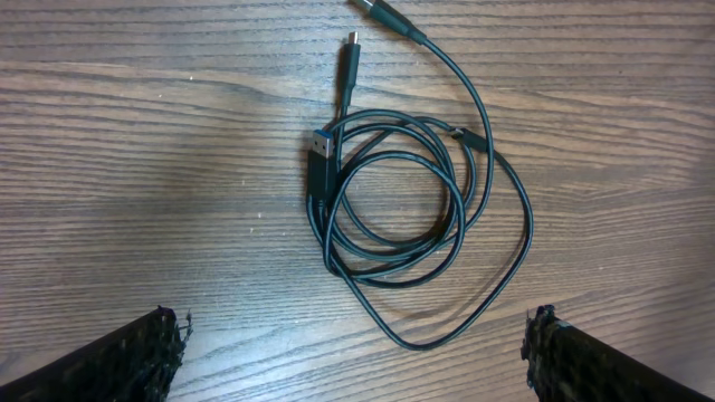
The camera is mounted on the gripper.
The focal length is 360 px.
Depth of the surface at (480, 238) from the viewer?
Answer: 273 mm
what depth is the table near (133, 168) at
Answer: 204 mm
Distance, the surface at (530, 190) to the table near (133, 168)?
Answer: 267 mm
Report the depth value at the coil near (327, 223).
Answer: 223 mm
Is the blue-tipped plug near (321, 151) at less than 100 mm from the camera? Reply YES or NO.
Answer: NO
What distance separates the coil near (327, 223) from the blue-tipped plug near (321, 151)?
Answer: 46 mm
